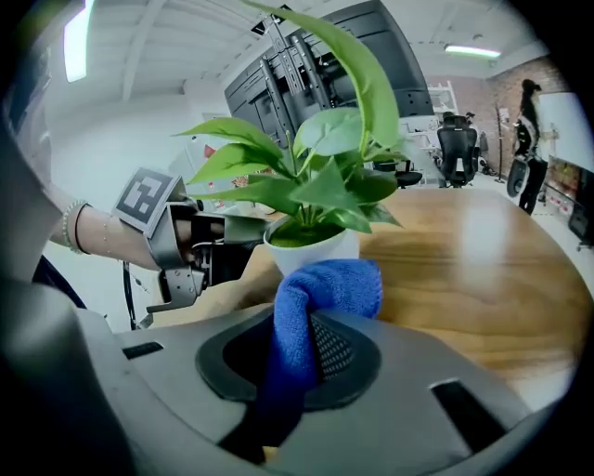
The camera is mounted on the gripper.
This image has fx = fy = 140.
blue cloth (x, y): (329, 290)
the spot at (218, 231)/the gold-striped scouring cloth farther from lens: Not in the image
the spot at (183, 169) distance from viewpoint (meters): 1.17
